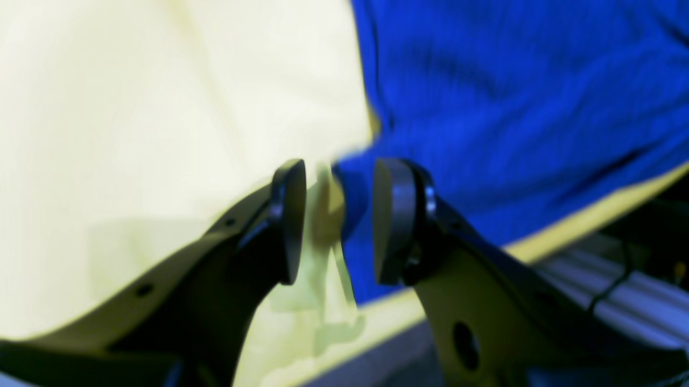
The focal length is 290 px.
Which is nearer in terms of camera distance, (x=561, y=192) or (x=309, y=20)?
(x=309, y=20)

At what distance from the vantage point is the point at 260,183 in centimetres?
14.5

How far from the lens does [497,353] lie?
0.205ft

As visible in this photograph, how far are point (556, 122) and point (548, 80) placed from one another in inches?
1.03

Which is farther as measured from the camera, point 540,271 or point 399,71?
point 540,271

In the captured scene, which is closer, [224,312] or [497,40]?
[224,312]

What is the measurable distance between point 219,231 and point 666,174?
32.6 cm

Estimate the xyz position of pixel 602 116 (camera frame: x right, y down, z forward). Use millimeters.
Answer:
(168, -53, 193)

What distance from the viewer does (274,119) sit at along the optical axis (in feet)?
0.456

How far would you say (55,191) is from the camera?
12.1 centimetres

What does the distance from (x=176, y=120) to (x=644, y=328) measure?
332 mm

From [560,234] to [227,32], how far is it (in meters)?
0.251

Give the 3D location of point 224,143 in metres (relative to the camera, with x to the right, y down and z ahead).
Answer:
(-0.058, -0.025, 0.135)

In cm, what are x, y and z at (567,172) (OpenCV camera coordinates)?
(14.6, -1.6, 19.6)

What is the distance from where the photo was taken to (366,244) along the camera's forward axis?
16.8cm

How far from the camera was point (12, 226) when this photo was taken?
119 mm

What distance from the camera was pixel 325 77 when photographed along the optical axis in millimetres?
141

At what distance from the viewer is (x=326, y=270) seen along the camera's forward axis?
16.6cm

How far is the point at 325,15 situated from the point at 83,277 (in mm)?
163

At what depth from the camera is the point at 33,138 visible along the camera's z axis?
11.4cm

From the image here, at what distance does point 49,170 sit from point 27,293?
0.059 m

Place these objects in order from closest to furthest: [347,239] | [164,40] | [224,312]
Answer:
[224,312] < [164,40] < [347,239]

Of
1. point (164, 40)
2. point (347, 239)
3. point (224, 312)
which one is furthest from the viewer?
point (347, 239)
